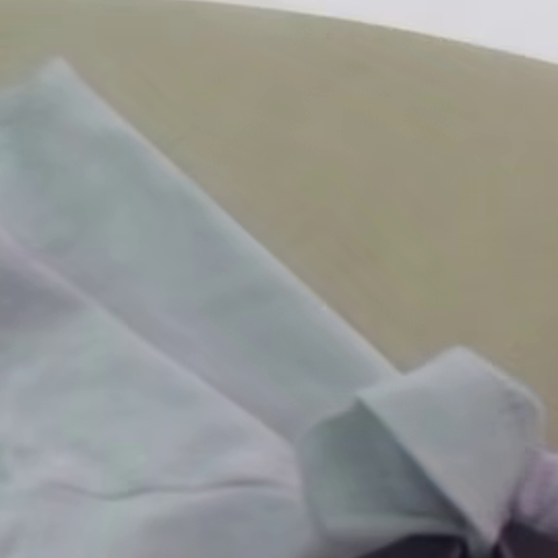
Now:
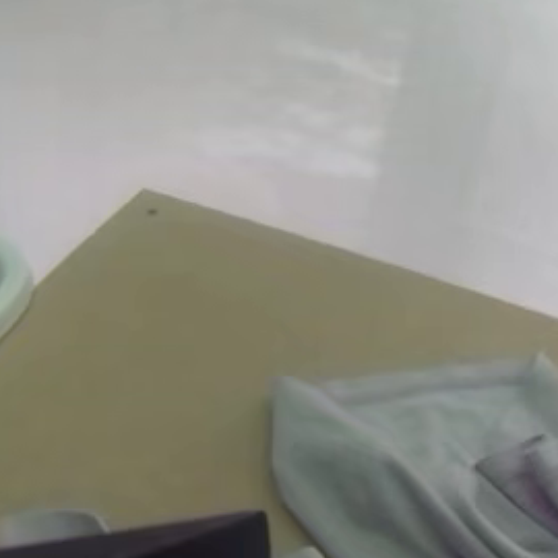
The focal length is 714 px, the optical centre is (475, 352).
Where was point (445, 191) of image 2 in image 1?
out of view
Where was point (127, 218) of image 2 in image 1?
out of view
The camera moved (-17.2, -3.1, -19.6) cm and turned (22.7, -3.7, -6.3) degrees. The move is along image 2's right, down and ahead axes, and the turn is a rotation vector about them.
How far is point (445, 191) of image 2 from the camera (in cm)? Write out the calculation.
Match in image 1: out of view, so can't triangulate
Estimated depth ≈ 58.9 cm
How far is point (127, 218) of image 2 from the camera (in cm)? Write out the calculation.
Match in image 1: out of view, so can't triangulate
Estimated depth ≈ 45.7 cm
